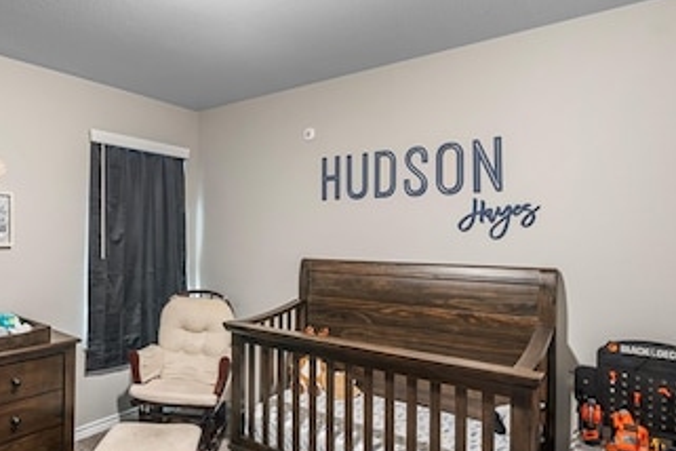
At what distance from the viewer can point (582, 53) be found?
2629 millimetres

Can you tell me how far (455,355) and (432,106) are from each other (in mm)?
1385

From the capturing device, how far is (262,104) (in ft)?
11.8

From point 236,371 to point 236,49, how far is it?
178 centimetres

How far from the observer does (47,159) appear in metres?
2.77

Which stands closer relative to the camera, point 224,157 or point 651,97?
point 651,97

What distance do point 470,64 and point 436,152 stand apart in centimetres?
49

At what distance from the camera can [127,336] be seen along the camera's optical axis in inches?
130

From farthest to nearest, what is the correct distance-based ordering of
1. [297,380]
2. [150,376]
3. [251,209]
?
1. [251,209]
2. [150,376]
3. [297,380]

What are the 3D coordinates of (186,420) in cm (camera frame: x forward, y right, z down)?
(308, -103, 129)

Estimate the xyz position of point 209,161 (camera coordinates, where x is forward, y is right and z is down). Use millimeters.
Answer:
(3862, -1093, -527)

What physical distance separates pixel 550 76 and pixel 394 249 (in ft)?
3.87

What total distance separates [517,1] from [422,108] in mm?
774

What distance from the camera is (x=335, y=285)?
320 cm

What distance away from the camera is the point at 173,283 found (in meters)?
3.66

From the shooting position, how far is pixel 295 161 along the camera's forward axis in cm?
345

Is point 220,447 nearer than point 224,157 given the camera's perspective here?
Yes

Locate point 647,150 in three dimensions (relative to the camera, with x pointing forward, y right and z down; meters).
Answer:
(2.52, 1.28, -0.33)

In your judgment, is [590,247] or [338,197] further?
[338,197]

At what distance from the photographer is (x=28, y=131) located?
8.68 ft

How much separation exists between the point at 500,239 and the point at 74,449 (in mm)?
2676

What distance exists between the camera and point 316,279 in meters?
3.28

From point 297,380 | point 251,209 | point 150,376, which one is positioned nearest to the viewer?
point 297,380
